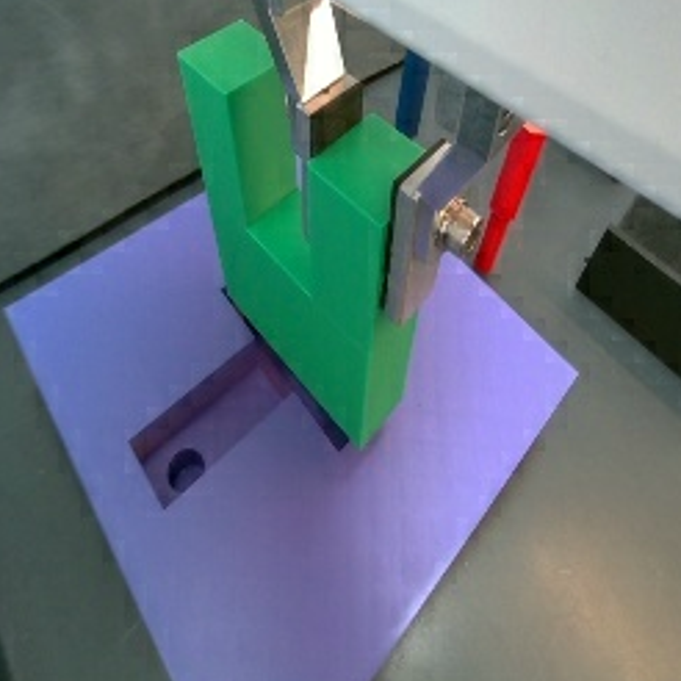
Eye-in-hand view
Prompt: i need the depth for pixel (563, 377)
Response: Around 247 mm.

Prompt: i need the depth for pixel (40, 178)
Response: Around 313 mm.

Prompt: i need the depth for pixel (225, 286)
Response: Around 257 mm.

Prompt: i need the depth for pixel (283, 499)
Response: Around 200 mm.

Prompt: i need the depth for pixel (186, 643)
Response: Around 169 mm.

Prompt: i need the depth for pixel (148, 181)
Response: Around 355 mm.

